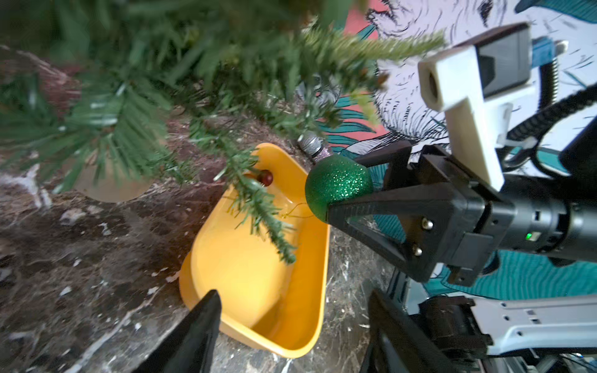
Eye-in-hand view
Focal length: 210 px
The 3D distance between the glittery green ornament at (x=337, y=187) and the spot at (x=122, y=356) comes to 8.4 inches.
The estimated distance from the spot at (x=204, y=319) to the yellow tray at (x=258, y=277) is 8.7 inches.
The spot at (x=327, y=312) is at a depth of 13.3 inches.
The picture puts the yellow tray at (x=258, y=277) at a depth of 11.1 inches.
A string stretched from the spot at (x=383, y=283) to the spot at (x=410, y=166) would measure 16.5 inches.
